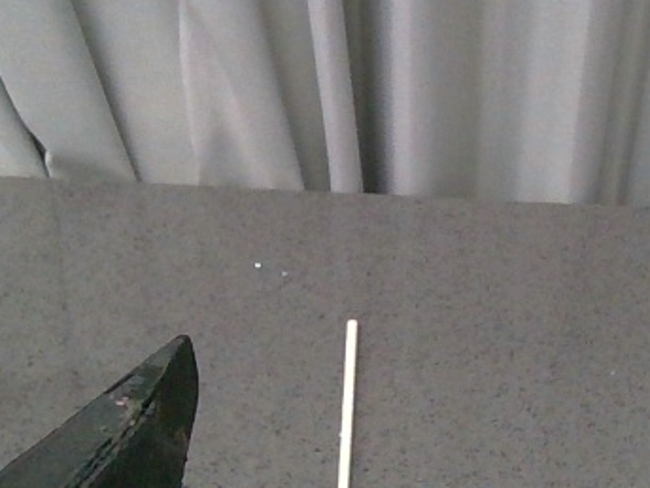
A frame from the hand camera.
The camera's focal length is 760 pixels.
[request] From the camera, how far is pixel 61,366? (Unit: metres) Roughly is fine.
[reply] 0.53
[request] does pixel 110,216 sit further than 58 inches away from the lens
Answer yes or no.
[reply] No.
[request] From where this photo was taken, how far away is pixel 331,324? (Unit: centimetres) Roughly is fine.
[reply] 54
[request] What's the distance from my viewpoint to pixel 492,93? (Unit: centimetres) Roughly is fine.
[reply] 64
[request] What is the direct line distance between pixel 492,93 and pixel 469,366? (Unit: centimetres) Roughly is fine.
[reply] 27
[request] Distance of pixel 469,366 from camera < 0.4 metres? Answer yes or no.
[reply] No.
